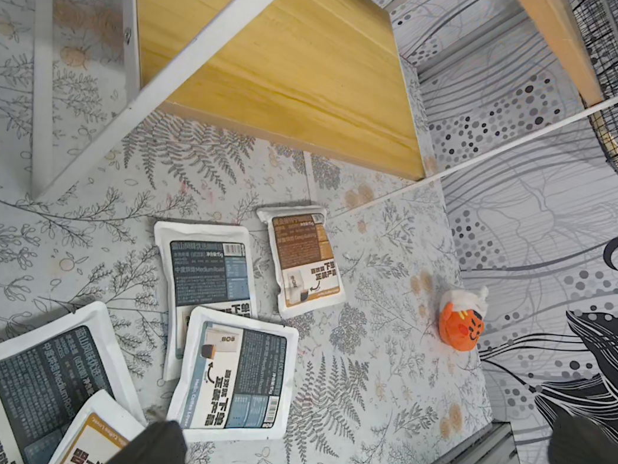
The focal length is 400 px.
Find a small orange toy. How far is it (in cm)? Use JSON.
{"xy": [462, 303], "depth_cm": 65.0}
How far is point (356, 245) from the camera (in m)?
0.568
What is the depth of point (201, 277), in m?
0.362
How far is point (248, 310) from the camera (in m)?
0.396
